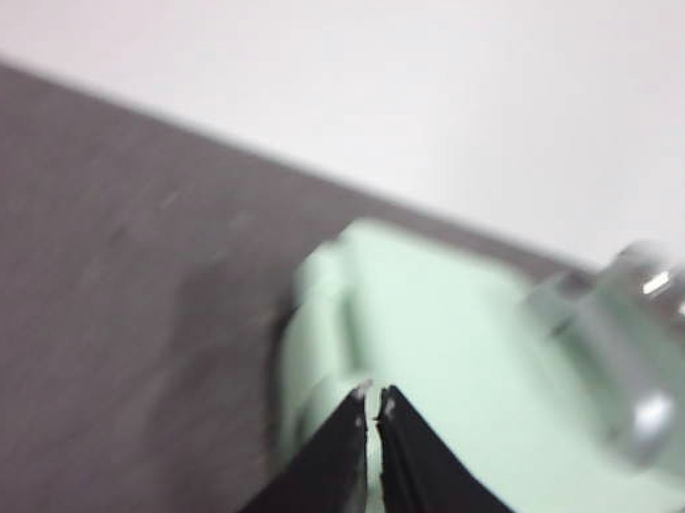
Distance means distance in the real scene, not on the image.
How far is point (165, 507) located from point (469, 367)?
169mm

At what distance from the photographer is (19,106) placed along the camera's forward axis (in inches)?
23.19

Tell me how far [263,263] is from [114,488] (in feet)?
0.846

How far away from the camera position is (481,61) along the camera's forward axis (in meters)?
0.703

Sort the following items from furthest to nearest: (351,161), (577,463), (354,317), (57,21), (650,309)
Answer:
(351,161), (57,21), (650,309), (354,317), (577,463)

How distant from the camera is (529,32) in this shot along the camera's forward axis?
692mm

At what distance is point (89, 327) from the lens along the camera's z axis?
14.65 inches

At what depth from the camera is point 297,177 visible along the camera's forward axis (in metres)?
0.731

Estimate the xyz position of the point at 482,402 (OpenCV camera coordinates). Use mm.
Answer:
(72, 75, 304)

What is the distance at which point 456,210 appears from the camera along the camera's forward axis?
0.804 m

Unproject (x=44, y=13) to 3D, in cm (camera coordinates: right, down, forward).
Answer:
(-30.2, -24.7, 63.1)

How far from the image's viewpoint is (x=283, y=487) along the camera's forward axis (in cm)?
8.3

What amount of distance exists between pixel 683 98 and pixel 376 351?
656 mm

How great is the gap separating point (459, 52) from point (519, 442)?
1.727 ft

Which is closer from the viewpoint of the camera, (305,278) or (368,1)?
(305,278)

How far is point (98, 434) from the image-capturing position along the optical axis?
1.016 ft

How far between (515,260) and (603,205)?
0.162 m

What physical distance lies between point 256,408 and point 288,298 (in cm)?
13.2

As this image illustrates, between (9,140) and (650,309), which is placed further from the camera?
(9,140)

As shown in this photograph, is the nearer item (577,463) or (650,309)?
(577,463)

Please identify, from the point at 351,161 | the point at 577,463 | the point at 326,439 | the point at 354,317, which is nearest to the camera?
the point at 326,439

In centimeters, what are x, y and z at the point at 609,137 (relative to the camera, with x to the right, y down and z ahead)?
(34.8, -15.5, 77.1)

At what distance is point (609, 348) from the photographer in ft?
1.107
